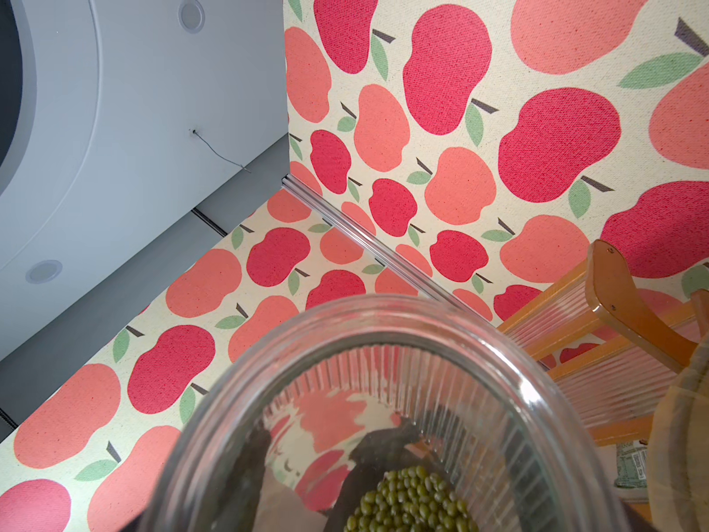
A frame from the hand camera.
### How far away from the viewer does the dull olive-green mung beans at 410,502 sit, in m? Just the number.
0.090

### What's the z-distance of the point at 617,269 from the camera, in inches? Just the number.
11.3

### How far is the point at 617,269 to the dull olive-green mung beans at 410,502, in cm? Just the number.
33.2

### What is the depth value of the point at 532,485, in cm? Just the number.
7.5

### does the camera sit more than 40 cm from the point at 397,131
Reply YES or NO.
YES.

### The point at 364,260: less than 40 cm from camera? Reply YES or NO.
NO.

